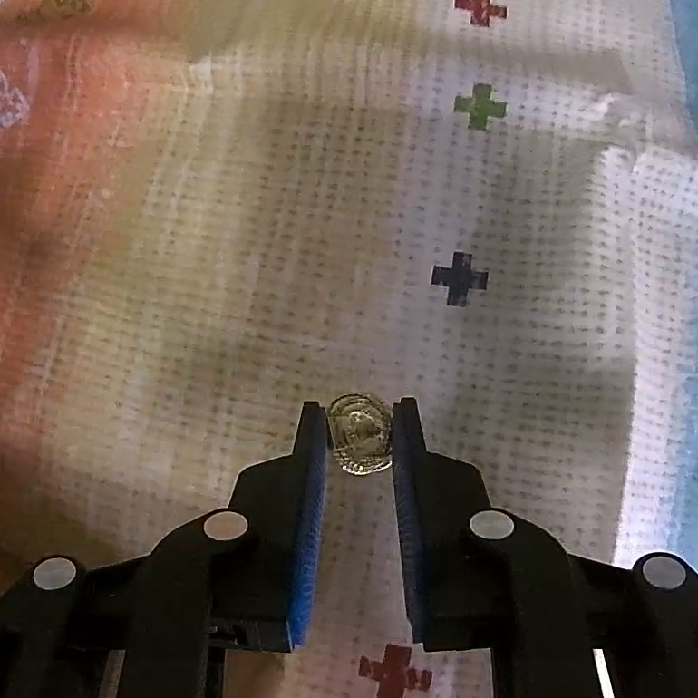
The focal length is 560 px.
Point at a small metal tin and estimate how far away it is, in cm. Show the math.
Position in the image: (361, 421)
Opposite edges: (359, 393), (359, 474)
Size in the image = 474 − 393 = 81 px
Real size ≈ 1.8 cm
Depth = focal length × real size ÷ size in the image = 560 × 1.8 ÷ 81 = 12.4 cm
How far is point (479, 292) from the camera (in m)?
0.158
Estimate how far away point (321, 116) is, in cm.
17.5
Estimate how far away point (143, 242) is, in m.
0.167
